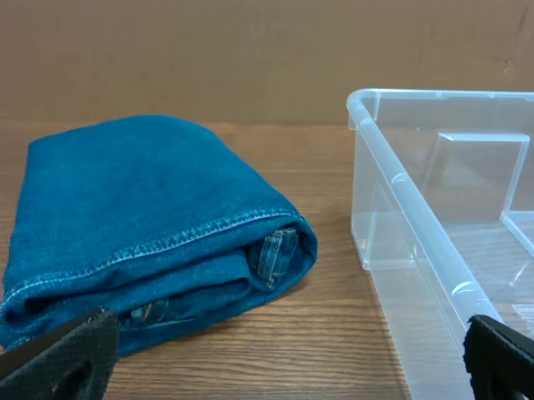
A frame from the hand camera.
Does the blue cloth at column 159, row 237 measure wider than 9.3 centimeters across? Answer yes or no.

Yes

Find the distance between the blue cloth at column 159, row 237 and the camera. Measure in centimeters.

24.3 centimeters

